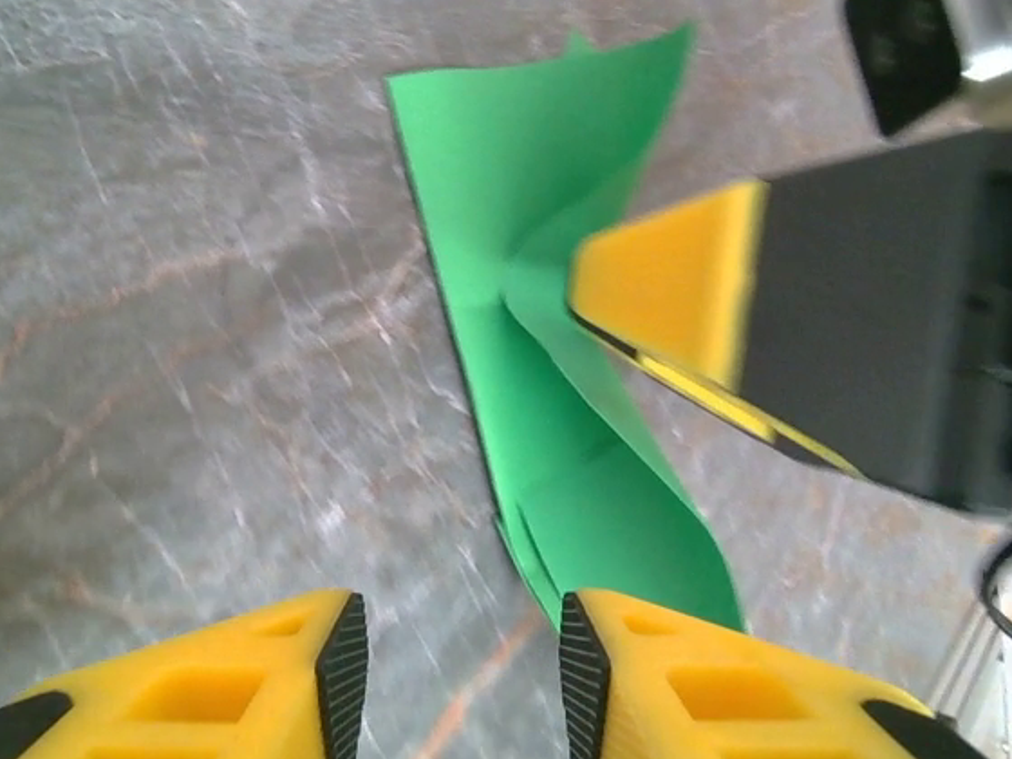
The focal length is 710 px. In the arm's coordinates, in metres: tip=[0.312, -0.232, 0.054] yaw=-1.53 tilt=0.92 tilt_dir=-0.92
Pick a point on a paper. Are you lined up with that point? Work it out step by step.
Paper: pixel (544, 250)
Where the gripper would land if lowered straight down: (280, 561)
Gap right in the picture: about 0.070 m
Gap up in the picture: about 0.062 m
Picture right, in the arm's axes = (cos(yaw), sin(yaw)) = (cos(-1.53), sin(-1.53)) = (0.041, -0.999)
Picture up, in the arm's axes = (-sin(yaw), cos(yaw)) = (0.999, 0.041)
Move = gap right * picture right + gap up * picture up = 0.070 * (0.041, -0.999) + 0.062 * (0.999, 0.041) = (0.065, -0.067) m
New position = tip + move = (0.312, -0.232) + (0.065, -0.067) = (0.377, -0.299) m
Distance to move = sqrt(0.065^2 + (-0.067)^2) = 0.093 m
Lined up (within 0.02 m)? 0.093 >= 0.02, so no
